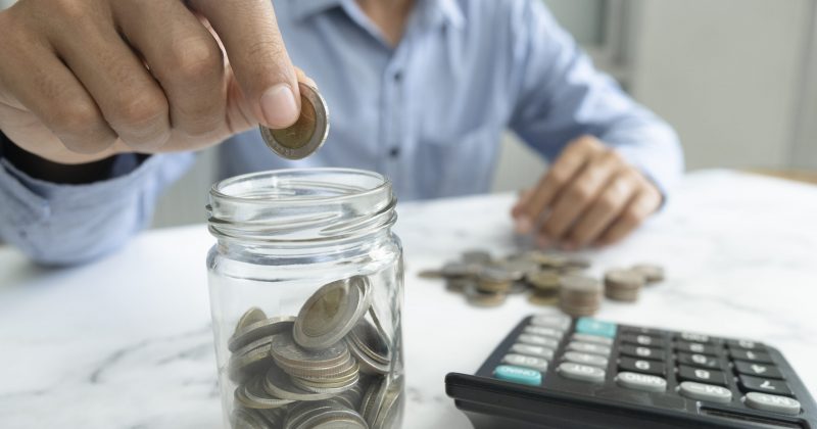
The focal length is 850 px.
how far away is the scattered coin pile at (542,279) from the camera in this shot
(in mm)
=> 431
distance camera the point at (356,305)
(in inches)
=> 10.9
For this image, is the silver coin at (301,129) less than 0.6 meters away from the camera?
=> yes
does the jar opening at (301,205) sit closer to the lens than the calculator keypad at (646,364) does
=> yes
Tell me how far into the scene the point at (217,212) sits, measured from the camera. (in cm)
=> 28.7
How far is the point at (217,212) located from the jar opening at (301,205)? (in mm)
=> 35
